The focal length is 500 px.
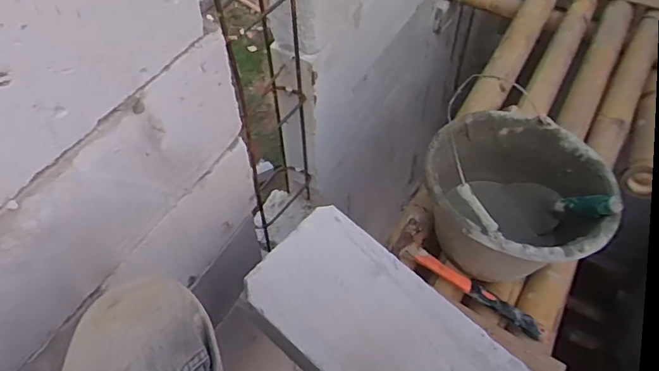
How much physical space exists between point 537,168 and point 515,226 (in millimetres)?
123

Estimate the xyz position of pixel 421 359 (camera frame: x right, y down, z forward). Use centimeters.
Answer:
(12.4, 23.4, 67.4)

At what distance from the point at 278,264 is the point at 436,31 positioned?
3.809 feet

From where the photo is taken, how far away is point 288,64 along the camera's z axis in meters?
0.94

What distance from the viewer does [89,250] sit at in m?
0.60

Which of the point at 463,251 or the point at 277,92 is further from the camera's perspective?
the point at 277,92

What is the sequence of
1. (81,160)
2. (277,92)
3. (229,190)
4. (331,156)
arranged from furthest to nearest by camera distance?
(331,156) > (277,92) > (229,190) > (81,160)

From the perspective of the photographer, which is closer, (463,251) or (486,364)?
(486,364)

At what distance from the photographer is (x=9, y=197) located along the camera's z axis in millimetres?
474

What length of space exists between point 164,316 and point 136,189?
0.785ft

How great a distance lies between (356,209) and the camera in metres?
1.59

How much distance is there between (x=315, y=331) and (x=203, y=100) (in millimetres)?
348

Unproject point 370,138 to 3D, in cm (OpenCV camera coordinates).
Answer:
(12.0, -13.5, 145.3)

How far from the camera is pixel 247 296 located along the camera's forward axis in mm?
708

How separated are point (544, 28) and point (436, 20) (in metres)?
0.37

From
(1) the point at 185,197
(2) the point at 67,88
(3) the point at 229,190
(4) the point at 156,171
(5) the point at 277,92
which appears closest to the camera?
(2) the point at 67,88

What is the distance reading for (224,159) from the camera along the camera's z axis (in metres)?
0.78

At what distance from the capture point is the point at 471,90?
1.12 m

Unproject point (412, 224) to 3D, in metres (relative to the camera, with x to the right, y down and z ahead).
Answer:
(0.145, 0.068, 0.880)

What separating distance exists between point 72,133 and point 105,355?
8.88 inches

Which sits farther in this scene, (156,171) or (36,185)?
(156,171)

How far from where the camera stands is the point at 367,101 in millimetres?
1330

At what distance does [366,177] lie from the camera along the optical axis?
1.53m
